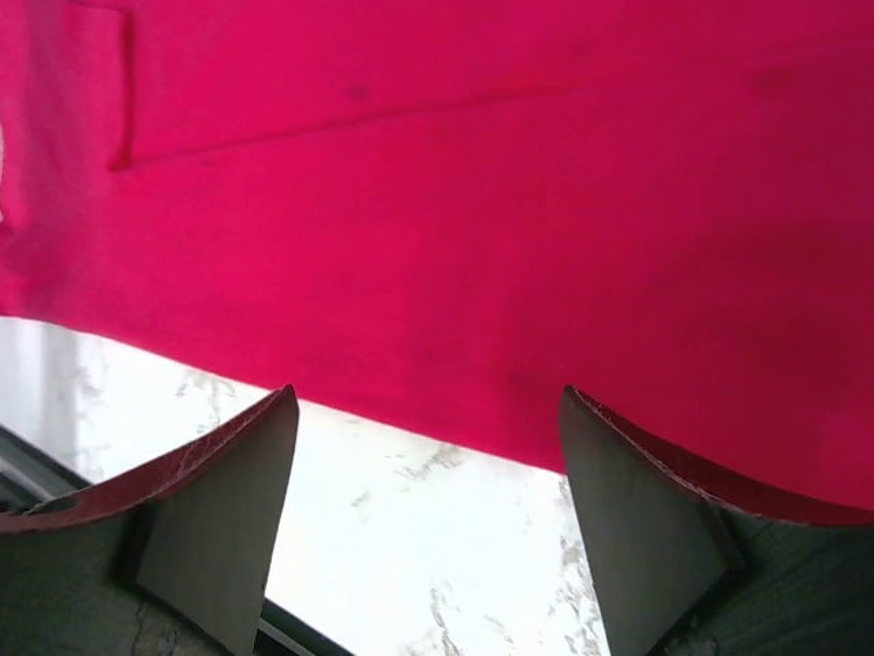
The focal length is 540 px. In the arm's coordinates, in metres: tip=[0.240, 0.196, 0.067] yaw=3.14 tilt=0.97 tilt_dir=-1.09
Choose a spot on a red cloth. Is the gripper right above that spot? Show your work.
Red cloth: at (439, 215)
Spot straight below the gripper: (514, 380)
Gap right in the image ≈ -0.032 m
Gap up in the image ≈ 0.062 m
Image right, in the arm's axes = (cos(yaw), sin(yaw)) = (cos(3.14), sin(3.14)) = (-1.000, 0.002)
Image up, in the arm's axes = (-sin(yaw), cos(yaw)) = (-0.002, -1.000)
Move = gap right · image right + gap up · image up = -0.032 · (-1.000, 0.002) + 0.062 · (-0.002, -1.000) = (0.032, -0.062) m
Goal = tip + move = (0.240, 0.196) + (0.032, -0.062) = (0.272, 0.134) m
Length of the move = √(0.032² + (-0.062)²) = 0.070 m
Lined up (within 0.02 m)? 0.070 ≥ 0.02, so no
